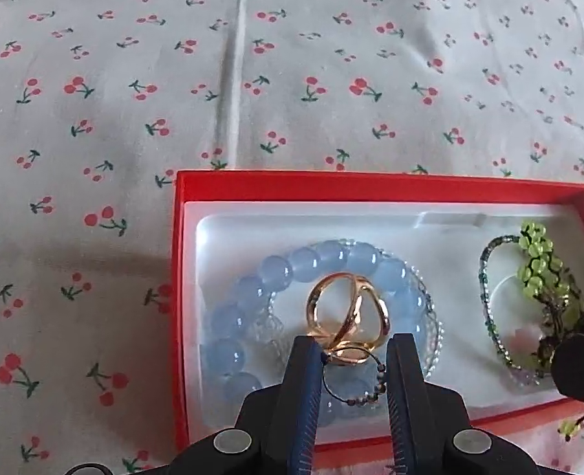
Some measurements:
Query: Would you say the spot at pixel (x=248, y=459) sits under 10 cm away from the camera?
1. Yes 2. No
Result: 1
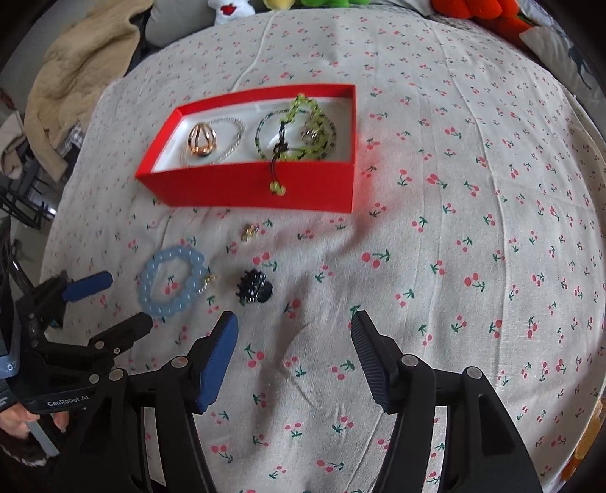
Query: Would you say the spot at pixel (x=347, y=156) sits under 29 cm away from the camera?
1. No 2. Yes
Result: 2
